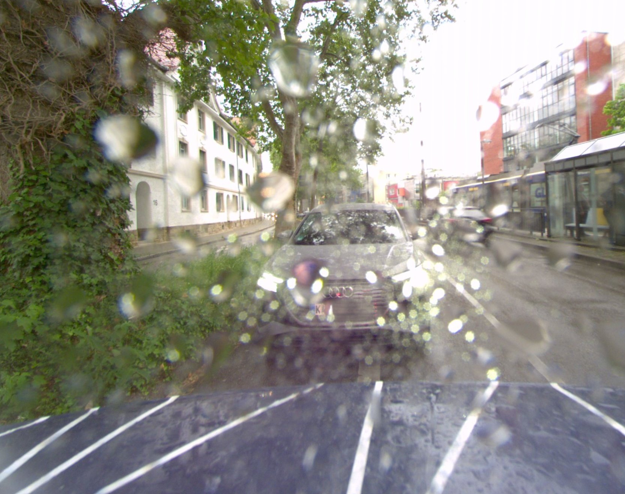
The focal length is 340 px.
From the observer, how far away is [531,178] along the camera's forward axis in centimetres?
1487

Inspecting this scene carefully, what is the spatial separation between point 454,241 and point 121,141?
8.47 m

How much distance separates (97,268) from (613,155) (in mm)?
10641

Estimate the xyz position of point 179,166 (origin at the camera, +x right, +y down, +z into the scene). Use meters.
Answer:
(-8.02, -5.14, 23.11)

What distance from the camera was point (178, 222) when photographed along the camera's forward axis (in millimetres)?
23182

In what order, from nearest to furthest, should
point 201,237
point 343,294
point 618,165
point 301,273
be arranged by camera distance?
point 343,294, point 301,273, point 618,165, point 201,237

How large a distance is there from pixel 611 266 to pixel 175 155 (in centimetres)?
2282

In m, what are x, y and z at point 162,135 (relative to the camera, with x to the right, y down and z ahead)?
(-8.44, -6.59, 21.50)

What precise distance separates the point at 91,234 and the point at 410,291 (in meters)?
3.03

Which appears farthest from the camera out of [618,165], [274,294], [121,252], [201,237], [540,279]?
[201,237]

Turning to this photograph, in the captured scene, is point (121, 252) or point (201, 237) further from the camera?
point (201, 237)

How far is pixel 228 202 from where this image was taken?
3420 centimetres

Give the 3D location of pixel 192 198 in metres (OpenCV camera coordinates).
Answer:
(-7.81, -3.37, 25.06)

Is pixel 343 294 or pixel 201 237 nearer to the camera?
pixel 343 294

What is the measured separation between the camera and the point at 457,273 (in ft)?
25.7

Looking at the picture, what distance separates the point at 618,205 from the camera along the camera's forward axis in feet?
24.2

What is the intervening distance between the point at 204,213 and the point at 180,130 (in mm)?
6303

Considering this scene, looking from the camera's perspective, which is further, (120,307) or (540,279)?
(540,279)

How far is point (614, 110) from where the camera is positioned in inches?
872

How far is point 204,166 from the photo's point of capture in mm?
27480

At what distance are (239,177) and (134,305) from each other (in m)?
35.3

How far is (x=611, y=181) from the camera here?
24.7ft

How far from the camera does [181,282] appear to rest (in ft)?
24.3
